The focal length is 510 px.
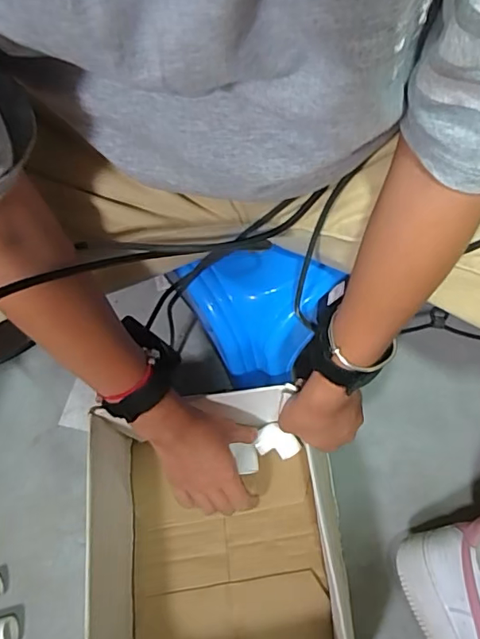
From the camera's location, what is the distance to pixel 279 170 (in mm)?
308

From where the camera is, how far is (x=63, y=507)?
60.7cm

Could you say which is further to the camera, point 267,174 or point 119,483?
point 119,483

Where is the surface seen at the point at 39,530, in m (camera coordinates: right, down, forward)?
(-0.229, 0.244, 0.599)

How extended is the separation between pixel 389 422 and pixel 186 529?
262mm

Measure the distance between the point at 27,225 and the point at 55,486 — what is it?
1.284 ft

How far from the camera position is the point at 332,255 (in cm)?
42.5

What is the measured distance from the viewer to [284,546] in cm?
54.5

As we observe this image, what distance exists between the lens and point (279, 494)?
1.867ft

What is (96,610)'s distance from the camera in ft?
1.466

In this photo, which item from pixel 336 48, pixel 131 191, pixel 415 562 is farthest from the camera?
pixel 415 562

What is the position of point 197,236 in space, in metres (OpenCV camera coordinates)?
(-0.035, -0.069, 0.442)

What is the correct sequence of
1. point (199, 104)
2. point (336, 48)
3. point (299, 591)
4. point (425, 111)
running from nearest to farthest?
point (336, 48), point (425, 111), point (199, 104), point (299, 591)

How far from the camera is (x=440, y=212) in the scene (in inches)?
10.75

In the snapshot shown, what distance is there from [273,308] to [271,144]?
22.0 centimetres

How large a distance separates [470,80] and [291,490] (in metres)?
0.466

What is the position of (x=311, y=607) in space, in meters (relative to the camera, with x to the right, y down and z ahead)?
(0.074, 0.298, 0.510)

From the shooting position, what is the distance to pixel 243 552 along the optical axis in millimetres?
550

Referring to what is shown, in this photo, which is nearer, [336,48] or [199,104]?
[336,48]

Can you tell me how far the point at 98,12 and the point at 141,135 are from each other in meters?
0.132

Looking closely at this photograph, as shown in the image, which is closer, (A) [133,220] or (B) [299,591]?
(A) [133,220]

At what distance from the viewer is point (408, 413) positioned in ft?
1.944

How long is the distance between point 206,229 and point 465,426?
0.383 meters
